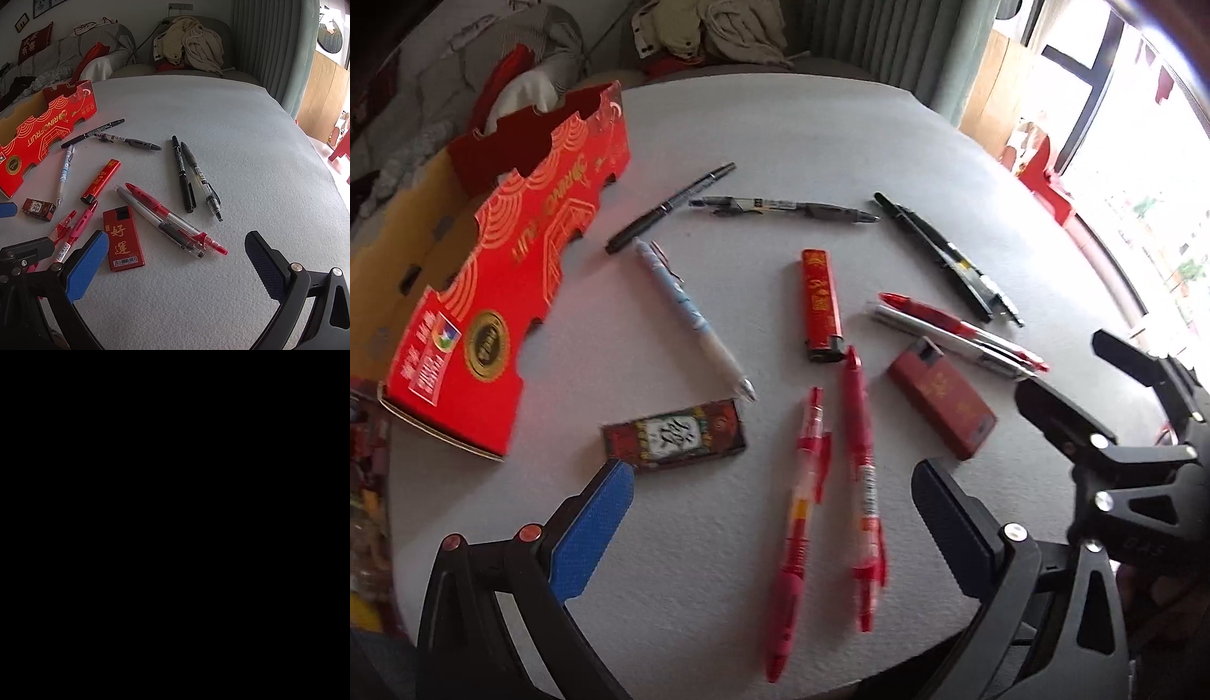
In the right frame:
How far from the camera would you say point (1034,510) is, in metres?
0.139 metres

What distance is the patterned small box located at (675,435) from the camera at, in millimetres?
140 millimetres

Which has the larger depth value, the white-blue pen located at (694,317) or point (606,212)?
Point (606,212)

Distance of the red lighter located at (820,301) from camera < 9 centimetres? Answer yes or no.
No

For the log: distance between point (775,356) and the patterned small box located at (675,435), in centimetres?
6.5 centimetres

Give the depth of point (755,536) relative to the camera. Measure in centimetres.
13.0 centimetres

